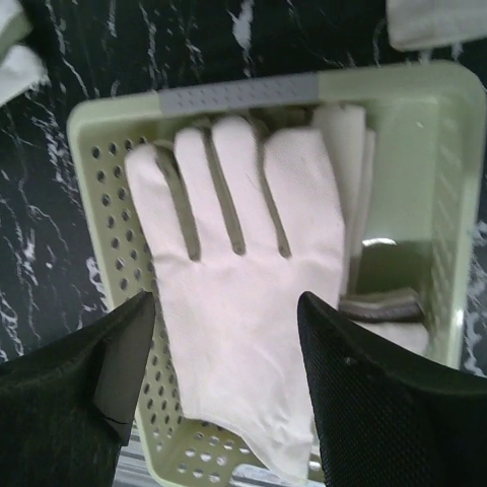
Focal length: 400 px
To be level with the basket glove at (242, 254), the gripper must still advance 0.08 m.
